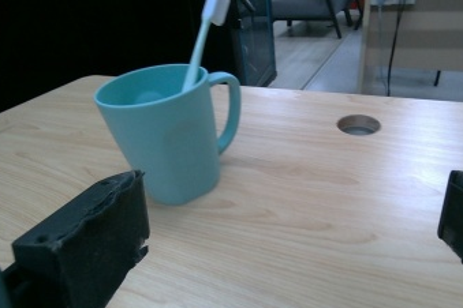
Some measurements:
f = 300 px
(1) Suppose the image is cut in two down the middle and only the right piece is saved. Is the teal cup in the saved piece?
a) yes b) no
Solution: b
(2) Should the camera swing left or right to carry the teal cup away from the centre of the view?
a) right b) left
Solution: a
